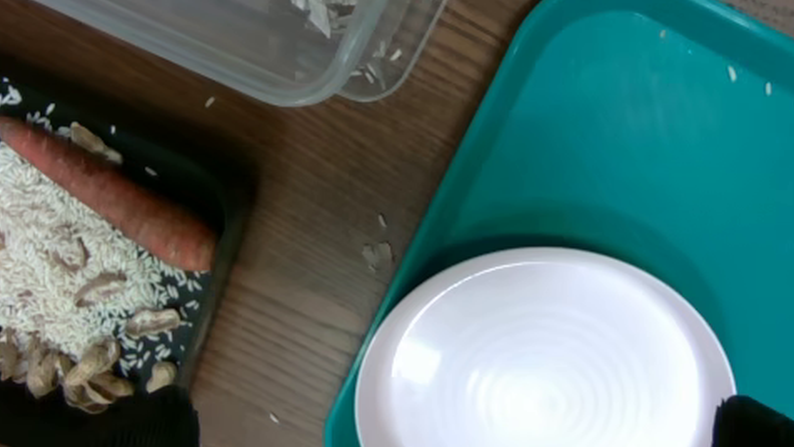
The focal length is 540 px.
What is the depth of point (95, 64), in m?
0.264
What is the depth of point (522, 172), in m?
0.258
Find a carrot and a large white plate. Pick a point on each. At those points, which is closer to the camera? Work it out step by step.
Carrot: at (157, 222), depth ≈ 25.1 cm
Large white plate: at (546, 379), depth ≈ 28.5 cm
Comparison: 25.1 < 28.5
Closer to the camera: carrot
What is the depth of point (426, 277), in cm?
27.6
